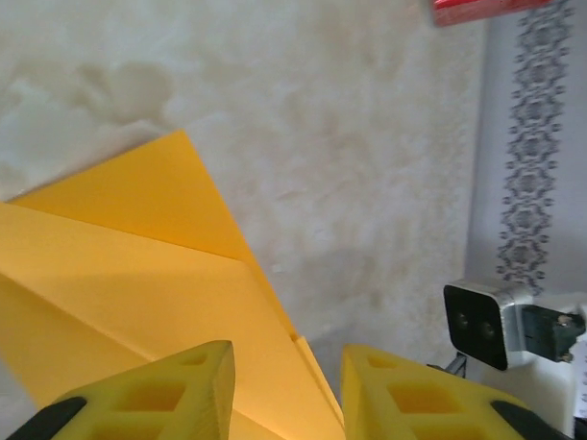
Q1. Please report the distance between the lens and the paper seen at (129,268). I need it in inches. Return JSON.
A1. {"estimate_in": 5.6}

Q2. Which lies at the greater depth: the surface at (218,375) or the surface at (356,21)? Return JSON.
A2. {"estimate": "surface at (356,21)"}

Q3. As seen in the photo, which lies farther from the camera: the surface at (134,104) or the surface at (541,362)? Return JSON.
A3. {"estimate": "surface at (541,362)"}

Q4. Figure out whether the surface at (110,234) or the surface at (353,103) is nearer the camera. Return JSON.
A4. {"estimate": "surface at (110,234)"}

